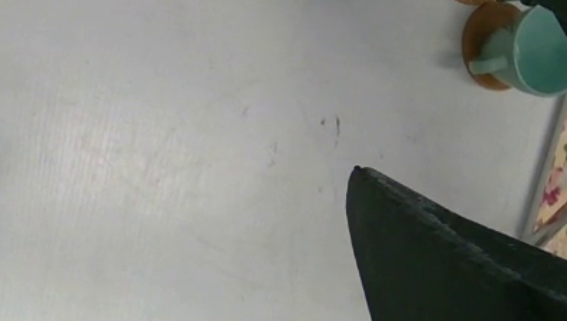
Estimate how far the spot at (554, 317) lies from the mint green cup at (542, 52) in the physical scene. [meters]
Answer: 0.577 m
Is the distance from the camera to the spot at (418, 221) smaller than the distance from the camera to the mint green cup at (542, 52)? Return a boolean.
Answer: true
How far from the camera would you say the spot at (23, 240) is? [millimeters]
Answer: 450 mm
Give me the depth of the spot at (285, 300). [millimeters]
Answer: 570 mm
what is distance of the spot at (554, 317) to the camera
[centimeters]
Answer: 7.6 cm
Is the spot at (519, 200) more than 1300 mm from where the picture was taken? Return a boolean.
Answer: false
